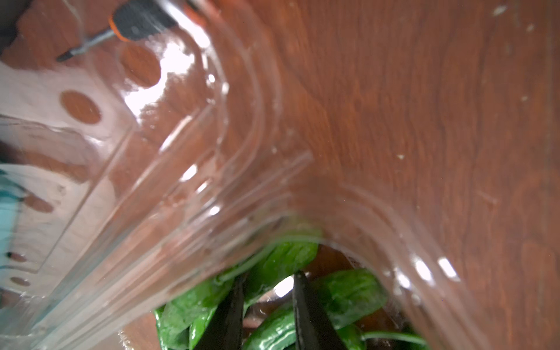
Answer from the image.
**Question:** The gripper is over the screwdriver at column 138, row 19 and must go to the pepper at column 351, row 292. Which way across the image should it move, right or left?
**Answer:** right

**Question:** Suppose the screwdriver at column 138, row 19 is to be moved into the pepper at column 351, row 292's column of the photo. Is the needed shift toward the right?
**Answer:** yes

**Question:** Pulling a blind down over this picture from the top, which disappears first: the pepper at column 351, row 292 or the screwdriver at column 138, row 19?
**Answer:** the screwdriver

